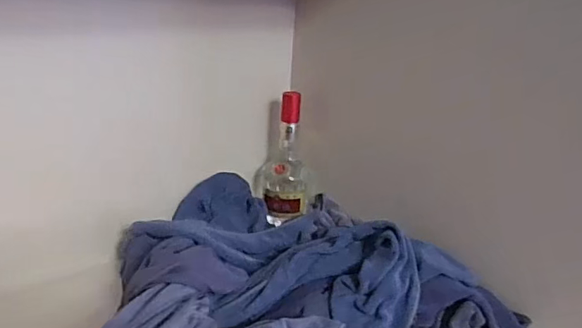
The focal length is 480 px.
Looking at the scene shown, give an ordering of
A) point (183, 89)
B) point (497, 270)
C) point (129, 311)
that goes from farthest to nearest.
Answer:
point (183, 89) → point (497, 270) → point (129, 311)

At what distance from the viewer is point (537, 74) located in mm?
705

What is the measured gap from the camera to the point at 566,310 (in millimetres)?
667

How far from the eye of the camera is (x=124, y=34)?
2.748 ft

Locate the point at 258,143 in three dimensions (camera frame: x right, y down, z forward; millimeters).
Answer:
(-63, -36, 910)

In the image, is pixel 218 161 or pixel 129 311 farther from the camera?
pixel 218 161

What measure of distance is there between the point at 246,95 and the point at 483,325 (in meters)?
0.54

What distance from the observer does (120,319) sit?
438 millimetres

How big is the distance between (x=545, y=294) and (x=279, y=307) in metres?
0.39

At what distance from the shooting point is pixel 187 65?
0.88 metres

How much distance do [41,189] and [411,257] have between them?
60.1 centimetres

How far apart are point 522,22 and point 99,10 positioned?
0.66 m

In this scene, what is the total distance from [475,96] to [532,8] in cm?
14.9

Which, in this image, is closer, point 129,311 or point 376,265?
point 129,311

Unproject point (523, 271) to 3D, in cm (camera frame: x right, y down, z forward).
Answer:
(34.5, 16.3, 73.8)

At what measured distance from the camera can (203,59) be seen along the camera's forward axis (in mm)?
889

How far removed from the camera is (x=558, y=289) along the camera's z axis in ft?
2.23

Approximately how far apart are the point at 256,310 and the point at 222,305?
44mm

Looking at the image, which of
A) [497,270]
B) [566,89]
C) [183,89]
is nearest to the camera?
[566,89]

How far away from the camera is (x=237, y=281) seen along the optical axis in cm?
62.6

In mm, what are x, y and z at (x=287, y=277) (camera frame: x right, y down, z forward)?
(-7, 153, 634)

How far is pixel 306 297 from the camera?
61.6cm

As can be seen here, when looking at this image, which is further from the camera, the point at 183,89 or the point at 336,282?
the point at 183,89
